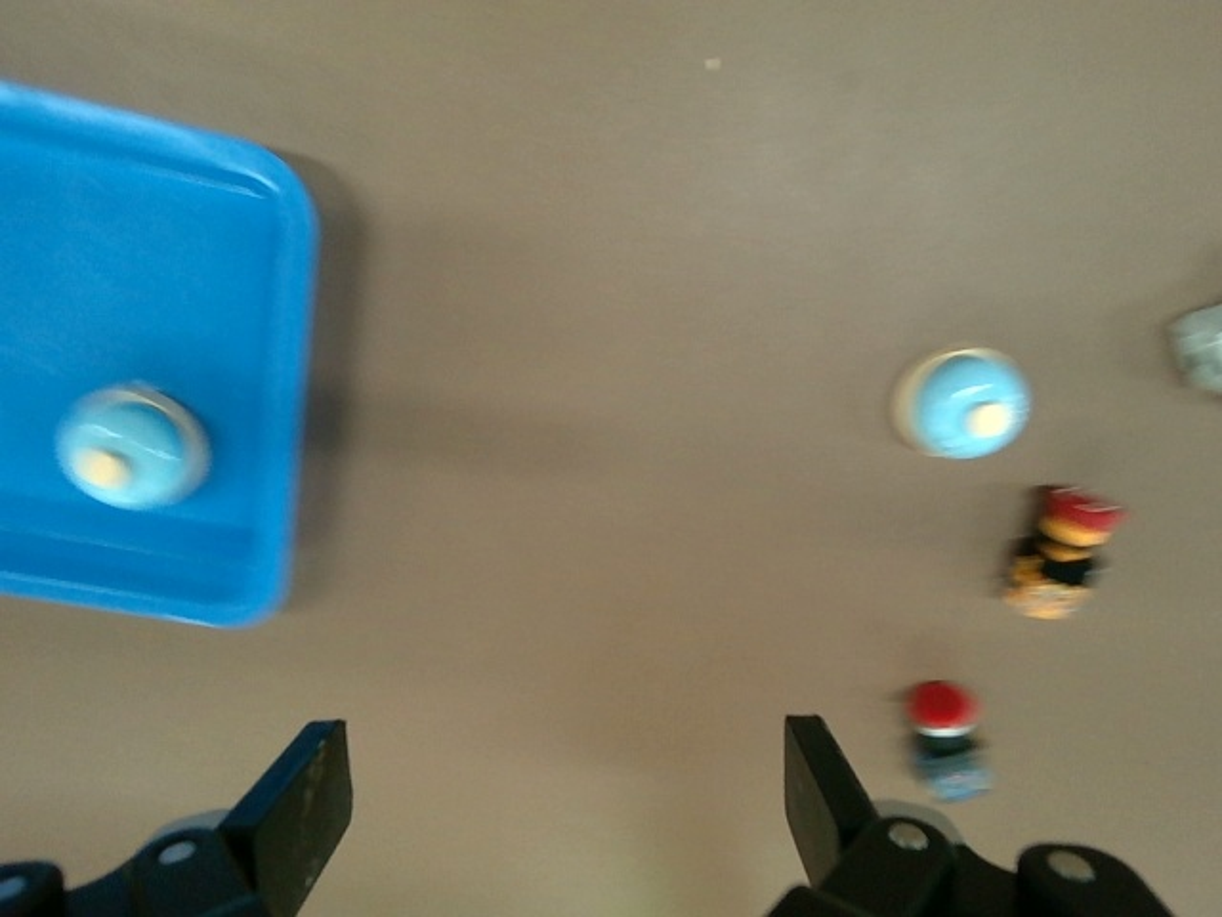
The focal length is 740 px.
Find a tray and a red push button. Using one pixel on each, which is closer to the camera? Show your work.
Tray: at (210, 249), depth ≈ 38.1 cm
Red push button: at (946, 738), depth ≈ 48.3 cm
Comparison: 38.1 < 48.3
Closer to the camera: tray
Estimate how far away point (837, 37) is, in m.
0.365
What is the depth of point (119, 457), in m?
0.375
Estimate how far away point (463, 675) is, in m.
0.477
